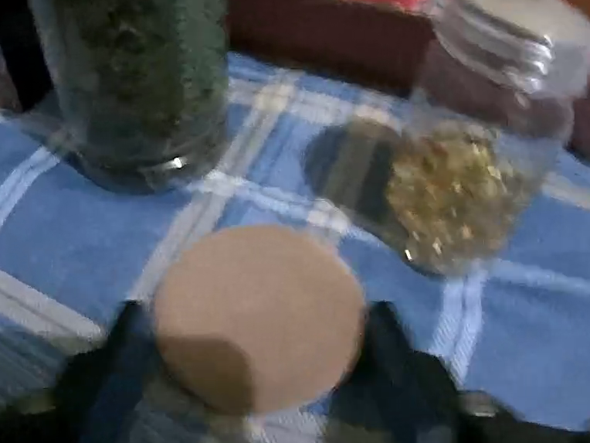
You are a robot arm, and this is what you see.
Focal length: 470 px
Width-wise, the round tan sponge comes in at 5 centimeters.
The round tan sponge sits 12 centimeters from the camera.
